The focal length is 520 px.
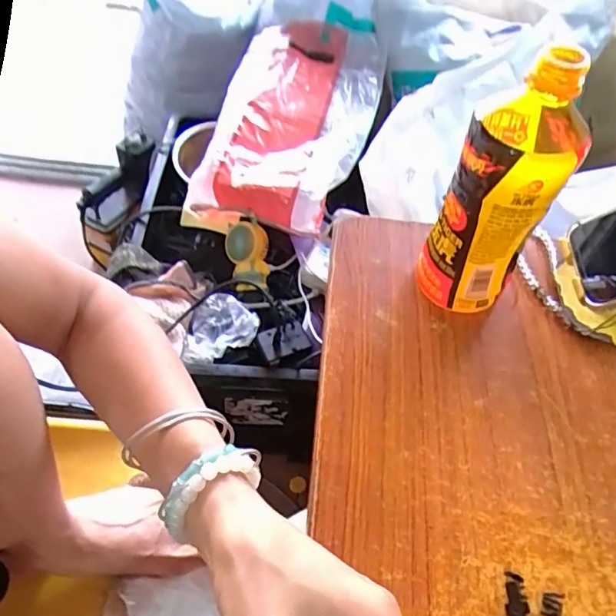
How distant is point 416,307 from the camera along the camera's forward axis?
417 mm

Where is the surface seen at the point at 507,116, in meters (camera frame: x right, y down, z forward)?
(0.134, -0.129, 0.348)

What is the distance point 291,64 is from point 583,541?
87.3 cm

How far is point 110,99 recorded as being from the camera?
133.3cm

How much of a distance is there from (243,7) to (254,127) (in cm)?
42.4

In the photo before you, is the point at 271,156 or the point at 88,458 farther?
the point at 271,156

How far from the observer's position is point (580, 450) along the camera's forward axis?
35.0 cm

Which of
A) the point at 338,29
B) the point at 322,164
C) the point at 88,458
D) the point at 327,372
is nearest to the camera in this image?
the point at 327,372

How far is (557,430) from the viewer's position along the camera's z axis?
14.11 inches

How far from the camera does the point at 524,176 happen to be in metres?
0.30

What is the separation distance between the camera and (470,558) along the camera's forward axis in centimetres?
30.3

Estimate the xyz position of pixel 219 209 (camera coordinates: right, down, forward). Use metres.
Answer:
(-0.143, -0.159, 0.837)

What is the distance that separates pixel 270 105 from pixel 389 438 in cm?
68.8

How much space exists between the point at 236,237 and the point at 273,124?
0.666 feet

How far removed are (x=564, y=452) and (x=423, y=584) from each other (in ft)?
0.44

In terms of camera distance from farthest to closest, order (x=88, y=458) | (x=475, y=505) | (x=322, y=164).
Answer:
(x=322, y=164)
(x=88, y=458)
(x=475, y=505)

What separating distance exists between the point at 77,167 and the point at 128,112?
204 mm

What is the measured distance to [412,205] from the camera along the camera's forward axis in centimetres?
54.7

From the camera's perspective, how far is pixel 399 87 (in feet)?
3.26

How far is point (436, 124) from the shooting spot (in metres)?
0.74

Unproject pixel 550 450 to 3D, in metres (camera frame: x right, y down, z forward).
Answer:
(0.163, 0.096, 0.349)

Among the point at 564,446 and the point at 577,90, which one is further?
the point at 564,446

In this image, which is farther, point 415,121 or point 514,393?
point 415,121
